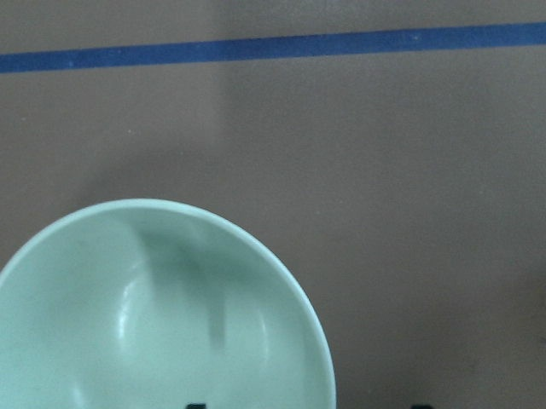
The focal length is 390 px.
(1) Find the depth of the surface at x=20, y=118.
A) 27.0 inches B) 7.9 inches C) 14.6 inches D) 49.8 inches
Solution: B) 7.9 inches
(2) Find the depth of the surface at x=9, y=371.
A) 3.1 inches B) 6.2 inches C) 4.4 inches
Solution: B) 6.2 inches
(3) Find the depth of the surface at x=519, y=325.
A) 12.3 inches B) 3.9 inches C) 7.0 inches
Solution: C) 7.0 inches
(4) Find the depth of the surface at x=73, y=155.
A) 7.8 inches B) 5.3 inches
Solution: A) 7.8 inches
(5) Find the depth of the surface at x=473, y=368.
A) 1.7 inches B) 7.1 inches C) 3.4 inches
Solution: B) 7.1 inches
